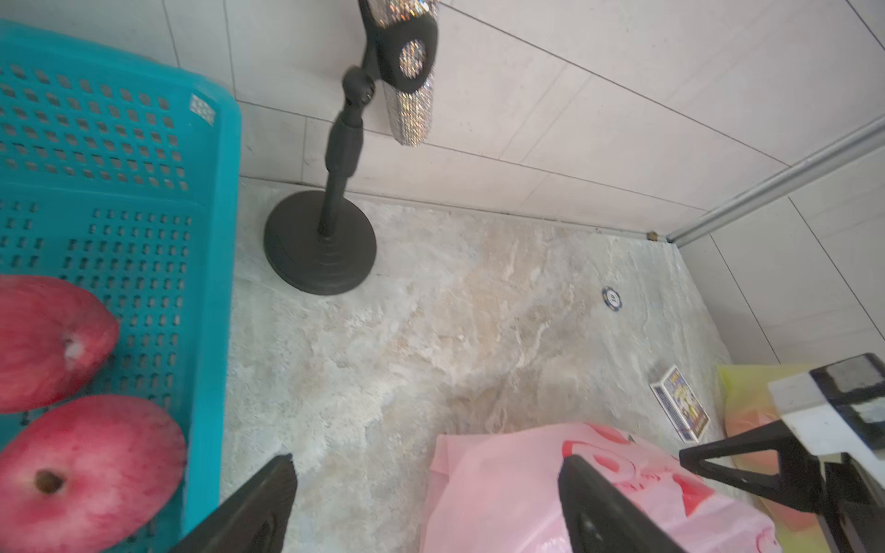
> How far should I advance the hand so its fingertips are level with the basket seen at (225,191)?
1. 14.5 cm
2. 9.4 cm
1
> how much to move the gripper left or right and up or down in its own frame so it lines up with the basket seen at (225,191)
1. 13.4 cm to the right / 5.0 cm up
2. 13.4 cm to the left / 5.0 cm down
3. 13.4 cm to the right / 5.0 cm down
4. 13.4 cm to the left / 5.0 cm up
4
